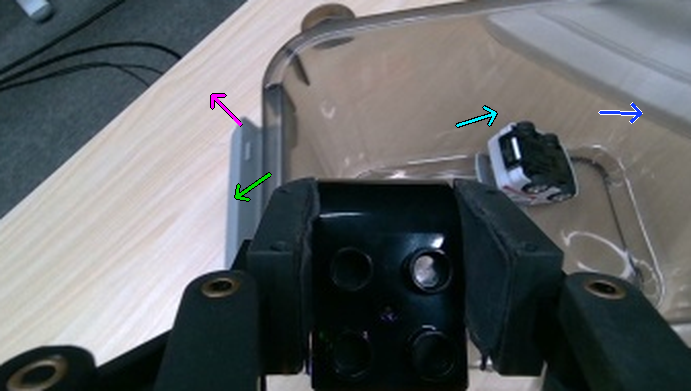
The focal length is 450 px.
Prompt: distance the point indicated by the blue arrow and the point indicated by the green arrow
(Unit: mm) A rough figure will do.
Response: 293

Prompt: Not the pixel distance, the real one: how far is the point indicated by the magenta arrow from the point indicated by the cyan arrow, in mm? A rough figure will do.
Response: 233

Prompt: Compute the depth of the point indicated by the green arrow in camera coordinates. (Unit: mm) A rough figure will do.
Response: 212

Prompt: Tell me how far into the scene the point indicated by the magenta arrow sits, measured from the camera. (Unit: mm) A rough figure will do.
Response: 382

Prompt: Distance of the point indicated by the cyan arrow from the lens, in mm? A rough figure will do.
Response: 336

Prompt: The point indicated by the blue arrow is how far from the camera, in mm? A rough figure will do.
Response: 320

